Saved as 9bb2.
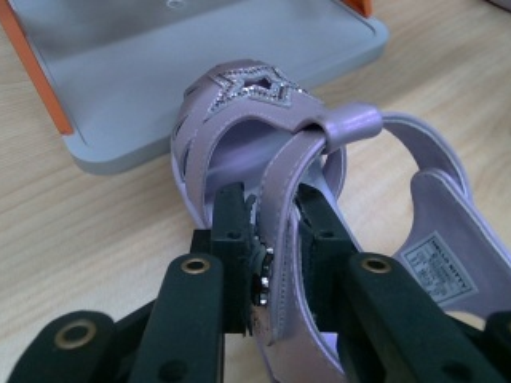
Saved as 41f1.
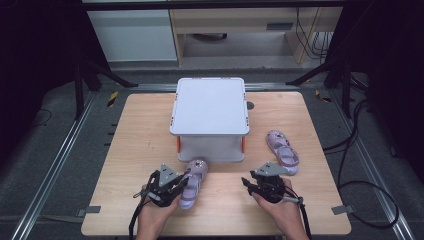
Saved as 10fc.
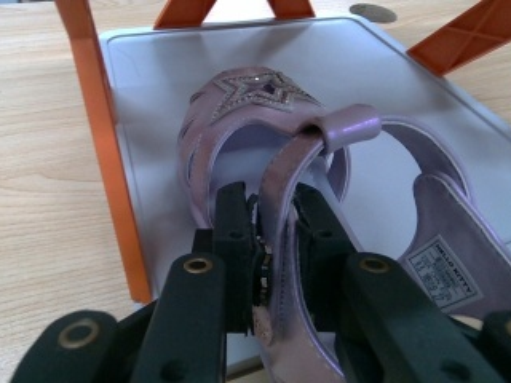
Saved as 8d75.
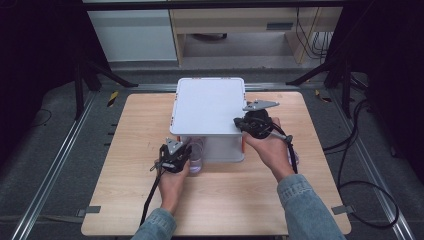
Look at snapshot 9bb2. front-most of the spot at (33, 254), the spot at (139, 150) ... The spot at (33, 254).
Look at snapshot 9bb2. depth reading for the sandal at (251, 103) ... 0.116m.
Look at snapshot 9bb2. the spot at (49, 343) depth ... 0.052m.
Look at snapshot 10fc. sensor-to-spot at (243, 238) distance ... 0.076m.
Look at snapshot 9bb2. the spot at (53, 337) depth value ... 0.053m.
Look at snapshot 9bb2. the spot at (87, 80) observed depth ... 0.215m.
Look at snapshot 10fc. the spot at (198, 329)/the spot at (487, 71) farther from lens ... The spot at (487, 71).
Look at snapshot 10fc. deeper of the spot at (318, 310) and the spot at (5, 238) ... The spot at (5, 238).
